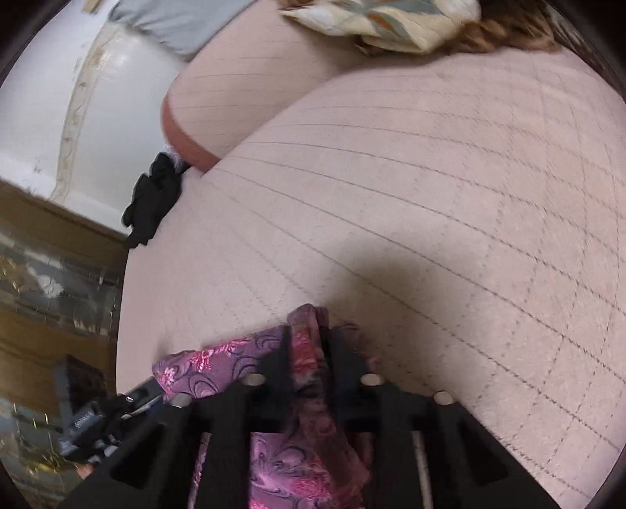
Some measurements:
In this picture, how far from the camera is the point at [135, 300], in centimeters? Roughly is fine. Format: JSON Answer: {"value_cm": 51}
Give me the depth of the point at [200, 206]. [centimeters] Roughly is fine. Format: JSON Answer: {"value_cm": 42}
In terms of distance to the camera, which is greater: the point at [461, 343] or the point at [330, 201]? Format: JSON Answer: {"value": "point at [330, 201]"}
